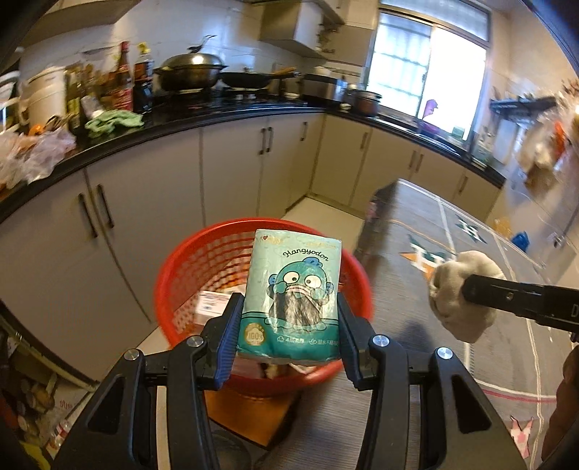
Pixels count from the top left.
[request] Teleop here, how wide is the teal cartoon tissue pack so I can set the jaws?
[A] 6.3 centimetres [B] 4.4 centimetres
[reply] B
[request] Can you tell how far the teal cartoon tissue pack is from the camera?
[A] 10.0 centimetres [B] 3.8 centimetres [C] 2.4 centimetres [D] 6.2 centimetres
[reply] A
